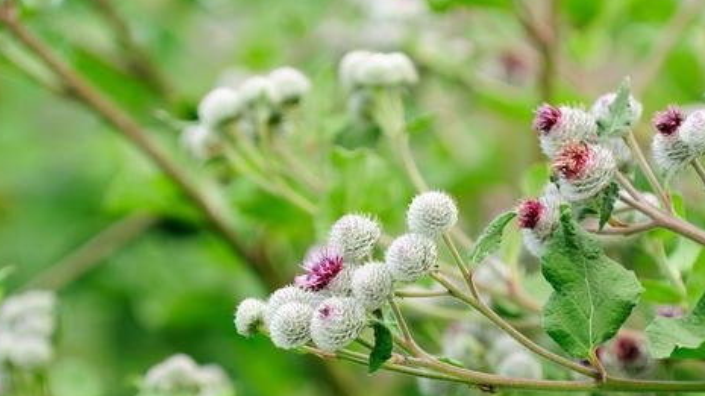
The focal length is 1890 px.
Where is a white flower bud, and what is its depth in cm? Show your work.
Pixel: (563, 128)
Edge pixels: (534, 128), (598, 126)
Apparent size = √((598 - 534)² + (128 - 126)²) = 64 px
True size ≈ 2.4 cm
Distance from the camera = focal length × true size / apparent size = 1890 × 2.4 / 64 = 70.9 cm
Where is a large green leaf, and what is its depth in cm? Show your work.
Pixel: (584, 290)
Edge pixels: (566, 208), (595, 346)
Apparent size = √((595 - 566)² + (346 - 208)²) = 141 px
True size ≈ 5.4 cm
Distance from the camera = focal length × true size / apparent size = 1890 × 5.4 / 141 = 72.4 cm
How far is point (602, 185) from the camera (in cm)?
70.5
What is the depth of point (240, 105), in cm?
92.6
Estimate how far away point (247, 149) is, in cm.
95.4
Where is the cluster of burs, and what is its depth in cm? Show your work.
Pixel: (349, 278)
Edge pixels: (243, 334), (455, 207)
Apparent size = √((455 - 243)² + (334 - 207)²) = 247 px
True size ≈ 9.3 cm
Distance from the camera = focal length × true size / apparent size = 1890 × 9.3 / 247 = 71.2 cm
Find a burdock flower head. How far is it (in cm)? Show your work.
Pixel: (538, 220)
Edge pixels: (531, 252), (549, 185)
Apparent size = √((549 - 531)² + (252 - 185)²) = 69 px
True size ≈ 2.7 cm
Distance from the camera = focal length × true size / apparent size = 1890 × 2.7 / 69 = 74.0 cm
